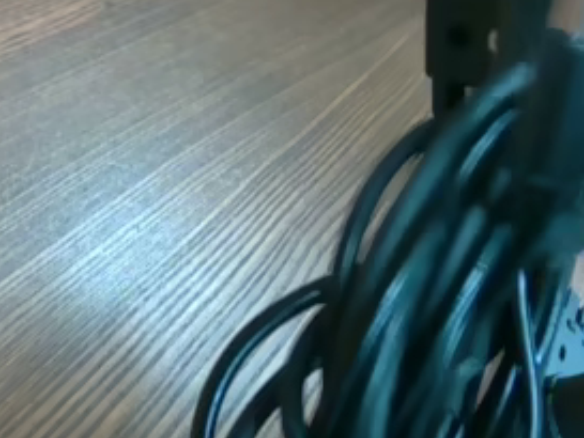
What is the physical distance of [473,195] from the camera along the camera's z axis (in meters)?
0.121

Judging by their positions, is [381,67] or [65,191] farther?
[381,67]

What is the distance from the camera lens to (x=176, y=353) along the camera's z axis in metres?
0.310

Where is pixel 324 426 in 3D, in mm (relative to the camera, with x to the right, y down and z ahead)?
(5, 34, 111)

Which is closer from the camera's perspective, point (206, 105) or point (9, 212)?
point (9, 212)

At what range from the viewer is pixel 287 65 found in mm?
464

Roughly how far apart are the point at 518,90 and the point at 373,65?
0.431 meters

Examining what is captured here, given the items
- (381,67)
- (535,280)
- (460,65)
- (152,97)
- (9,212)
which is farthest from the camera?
(381,67)

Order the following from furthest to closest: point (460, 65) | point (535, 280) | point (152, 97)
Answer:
point (152, 97), point (460, 65), point (535, 280)

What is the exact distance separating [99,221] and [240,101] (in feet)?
0.454

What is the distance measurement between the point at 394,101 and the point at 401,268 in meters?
0.441

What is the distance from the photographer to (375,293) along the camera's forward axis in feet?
0.365

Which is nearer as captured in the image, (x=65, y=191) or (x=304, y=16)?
(x=65, y=191)

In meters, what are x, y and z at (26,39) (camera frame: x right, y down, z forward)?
(-0.126, -0.085, 0.328)

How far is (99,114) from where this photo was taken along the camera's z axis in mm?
339

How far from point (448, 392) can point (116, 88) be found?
281mm

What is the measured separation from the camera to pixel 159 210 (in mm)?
339

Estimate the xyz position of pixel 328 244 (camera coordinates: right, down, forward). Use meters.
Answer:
(0.021, 0.016, 0.416)

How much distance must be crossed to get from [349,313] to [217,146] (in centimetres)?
28.7

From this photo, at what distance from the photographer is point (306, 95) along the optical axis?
18.33 inches

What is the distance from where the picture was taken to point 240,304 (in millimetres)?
349

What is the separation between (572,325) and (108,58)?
370 mm

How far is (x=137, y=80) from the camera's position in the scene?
1.204 ft
